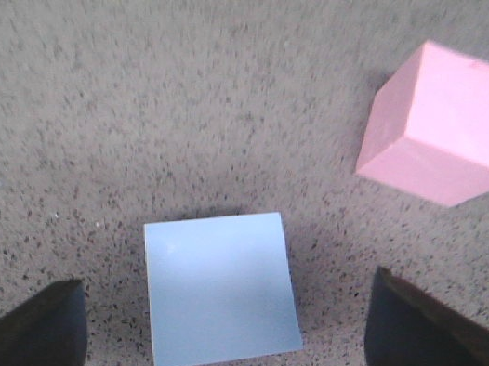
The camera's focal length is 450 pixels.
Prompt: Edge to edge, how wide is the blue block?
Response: 6.0 cm

